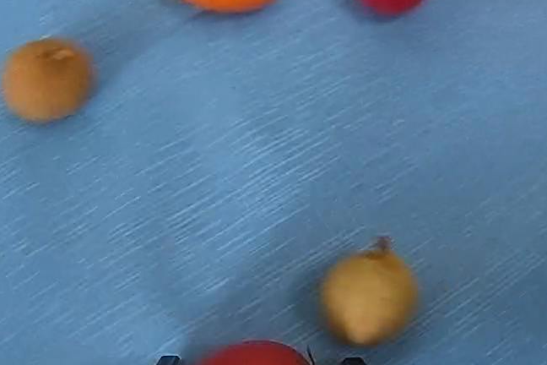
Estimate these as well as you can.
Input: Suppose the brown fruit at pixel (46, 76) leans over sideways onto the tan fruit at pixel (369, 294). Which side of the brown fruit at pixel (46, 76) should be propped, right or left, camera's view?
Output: Right.
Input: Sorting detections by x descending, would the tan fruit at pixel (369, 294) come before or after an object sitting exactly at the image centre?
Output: Before.
